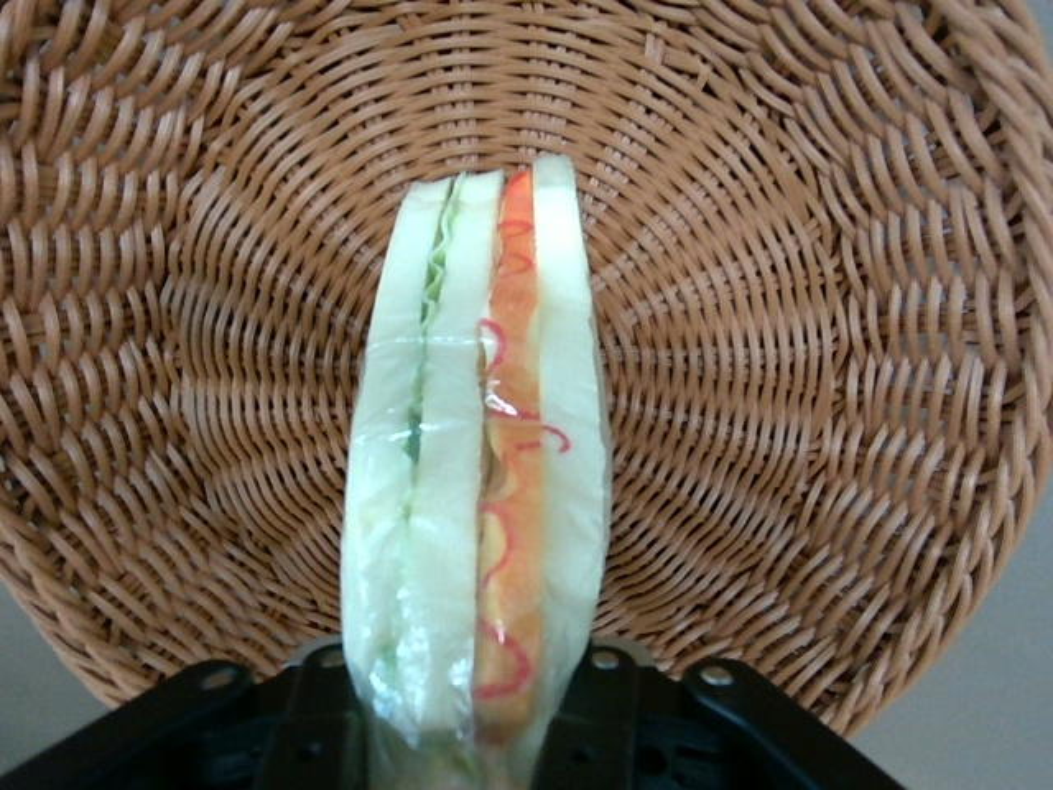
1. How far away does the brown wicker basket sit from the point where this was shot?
19.4 cm.
